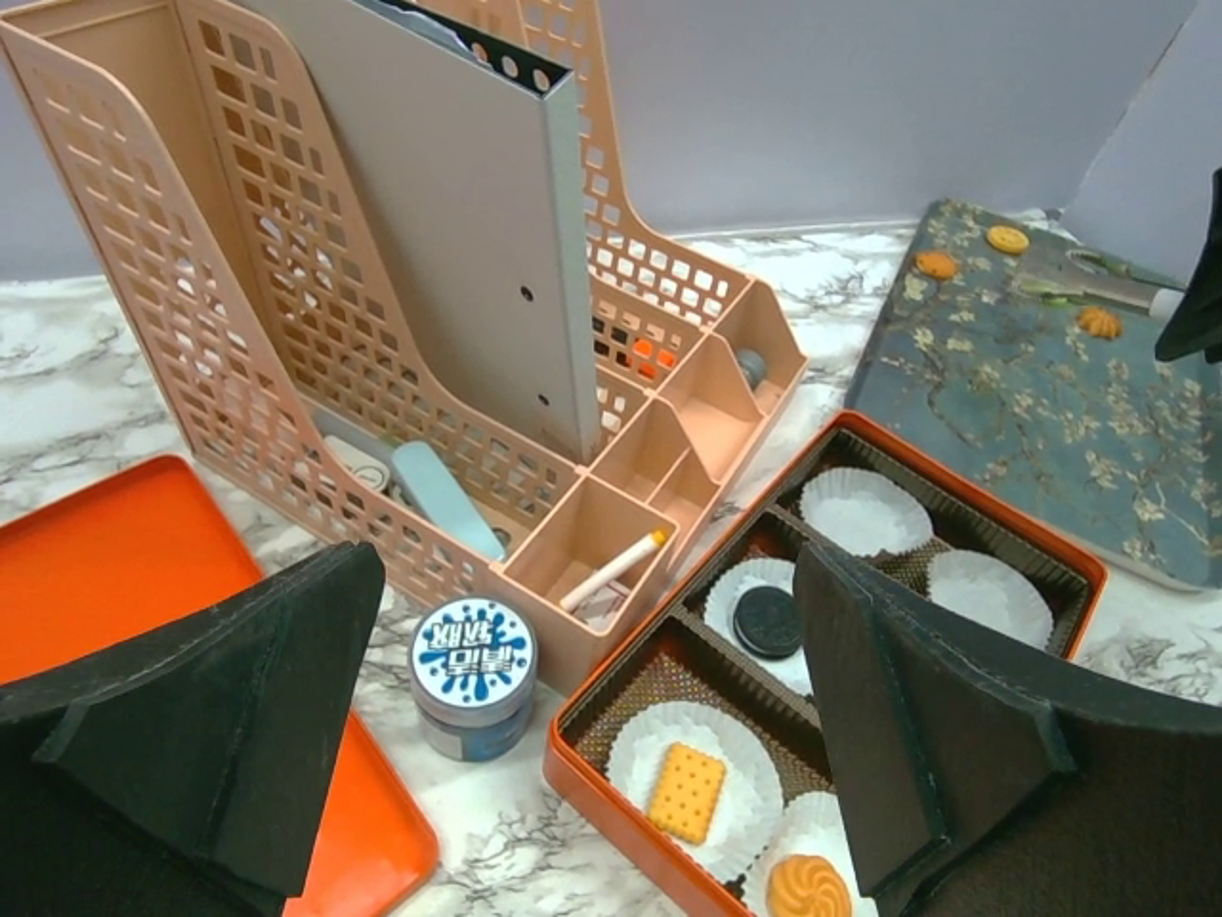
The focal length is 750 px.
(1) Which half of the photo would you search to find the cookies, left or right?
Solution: right
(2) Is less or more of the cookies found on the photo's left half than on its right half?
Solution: less
